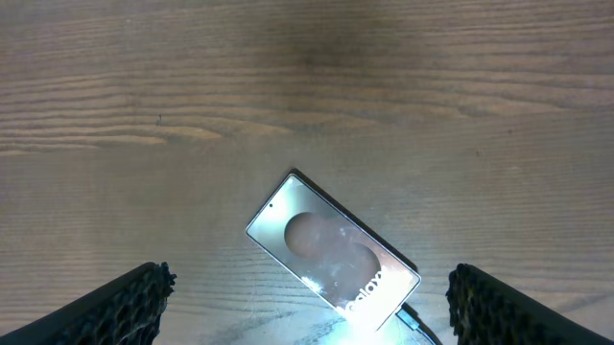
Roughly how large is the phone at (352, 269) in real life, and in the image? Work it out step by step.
Physical span ≈ 16.2 cm
Opposite edges: (269, 199), (398, 307)
Apparent span = √((398 − 269)² + (307 − 199)²) = 168 px
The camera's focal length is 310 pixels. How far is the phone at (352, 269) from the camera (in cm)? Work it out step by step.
Distance from the camera = focal length × physical span / apparent span = 310 × 16.2 / 168 = 29.9 cm
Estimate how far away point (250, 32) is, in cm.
32.3
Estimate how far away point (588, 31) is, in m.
0.303
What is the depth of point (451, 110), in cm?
30.8
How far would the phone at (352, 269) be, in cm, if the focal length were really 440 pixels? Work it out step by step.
Distance from the camera = focal length × physical span / apparent span = 440 × 16.2 / 168 = 42.4 cm
